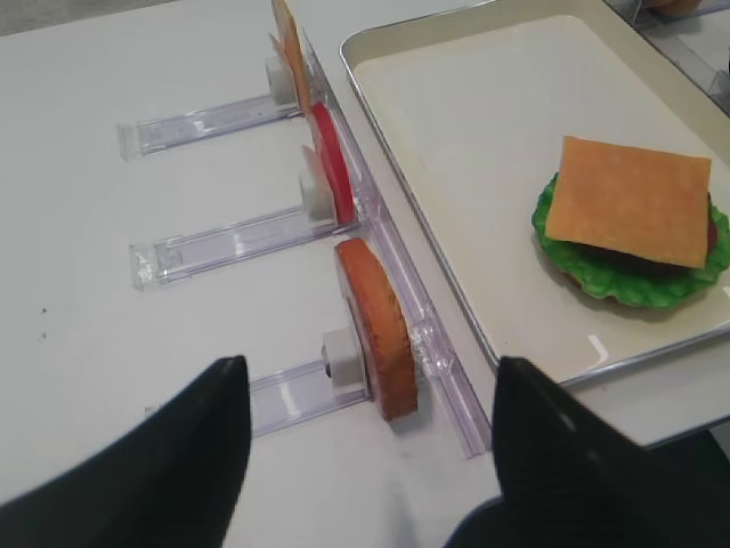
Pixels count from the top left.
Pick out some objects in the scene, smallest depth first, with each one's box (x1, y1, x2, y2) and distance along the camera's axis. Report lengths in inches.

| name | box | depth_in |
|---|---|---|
| toy bread slice | [336, 239, 417, 420] | 9.9 |
| green toy lettuce | [532, 175, 730, 309] | 13.5 |
| orange toy cheese slice | [545, 136, 711, 268] | 13.6 |
| orange toy cheese slice | [271, 0, 311, 114] | 17.2 |
| beige tray | [341, 0, 730, 381] | 18.8 |

